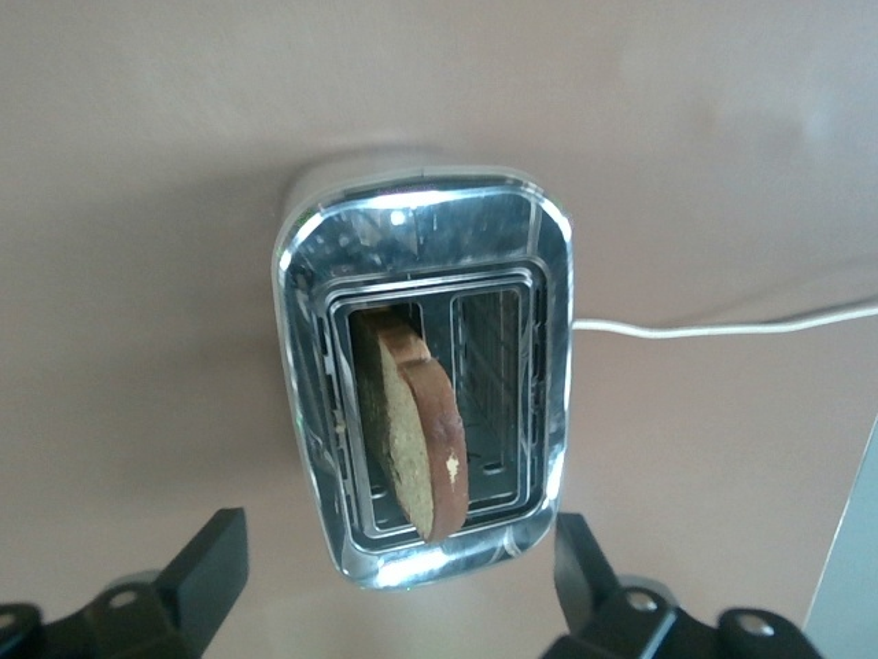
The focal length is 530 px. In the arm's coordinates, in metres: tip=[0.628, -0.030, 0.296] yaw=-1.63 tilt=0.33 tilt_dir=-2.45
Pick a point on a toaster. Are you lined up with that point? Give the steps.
Toaster: pixel (461, 247)
Going straight down, the gripper lands at: (363, 361)
Gap right in the image ≈ 0.049 m
Gap up in the image ≈ 0.061 m
Image right, in the arm's axes = (cos(yaw), sin(yaw)) = (cos(-1.63), sin(-1.63)) = (-0.059, -0.998)
Image up, in the arm's axes = (-sin(yaw), cos(yaw)) = (0.998, -0.059)
Move = gap right * image right + gap up * image up = 0.049 * (-0.059, -0.998) + 0.061 * (0.998, -0.059) = (0.058, -0.053) m
Goal = tip + move = (0.628, -0.030) + (0.058, -0.053) = (0.686, -0.083) m
Distance to move = sqrt(0.058^2 + (-0.053)^2) = 0.079 m
Lined up (within 0.02 m)? 0.079 >= 0.02, so no
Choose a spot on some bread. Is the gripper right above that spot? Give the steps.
Bread: pixel (413, 424)
Going straight down, the gripper lands at: (363, 361)
Gap right in the image ≈ 0.017 m
Gap up in the image ≈ -0.015 m
Image right, in the arm's axes = (cos(yaw), sin(yaw)) = (cos(-1.63), sin(-1.63)) = (-0.059, -0.998)
Image up, in the arm's axes = (-sin(yaw), cos(yaw)) = (0.998, -0.059)
Move = gap right * image right + gap up * image up = 0.017 * (-0.059, -0.998) + (-0.015) * (0.998, -0.059) = (-0.016, -0.016) m
Goal = tip + move = (0.628, -0.030) + (-0.016, -0.016) = (0.612, -0.046) m
Distance to move = sqrt((-0.016)^2 + (-0.016)^2) = 0.023 m
Lined up (within 0.02 m)? 0.023 >= 0.02, so no
